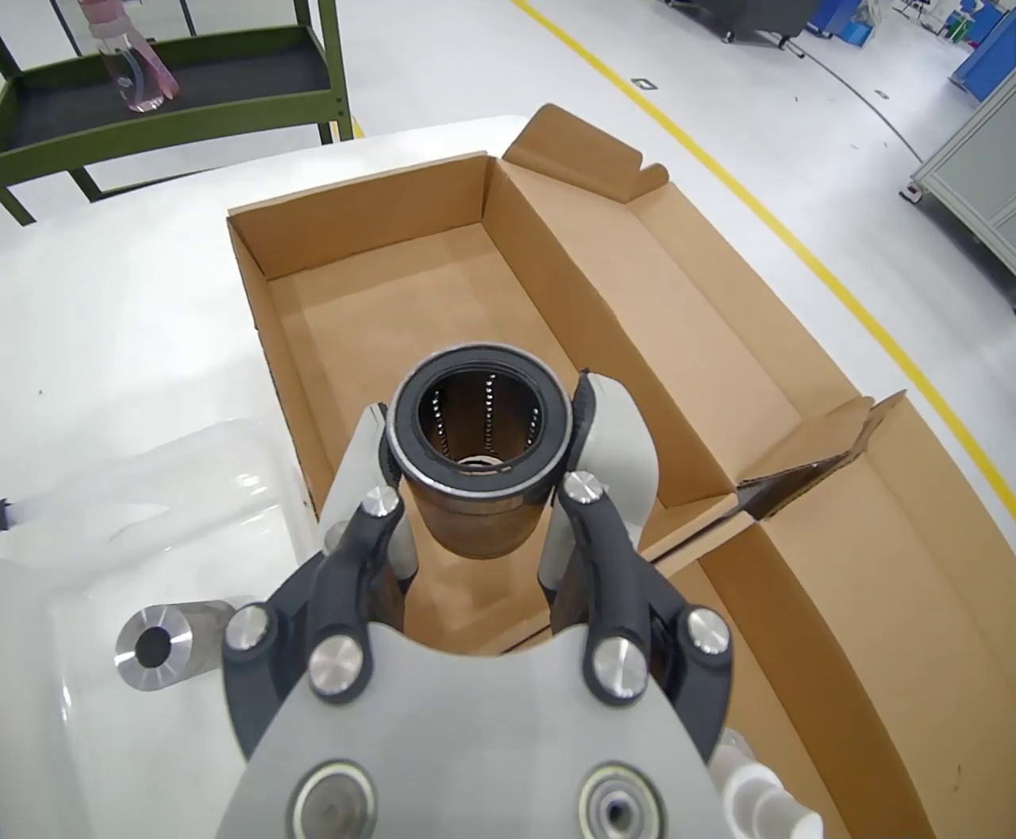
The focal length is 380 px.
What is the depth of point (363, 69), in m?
1.606
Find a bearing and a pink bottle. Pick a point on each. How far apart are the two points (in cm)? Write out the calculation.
Bearing: pixel (476, 512), depth: about 10.3 cm
Pink bottle: pixel (130, 64), depth: about 64.8 cm
Offset across the image: about 98.3 cm
Depth offset = 64.8 - 10.3 = 54.5 cm
Total distance = sqrt(offset across the image^2 + depth offset^2) = sqrt(98.3^2 + 54.5^2) = 112.4 cm
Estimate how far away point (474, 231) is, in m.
0.360
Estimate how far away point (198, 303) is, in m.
0.304
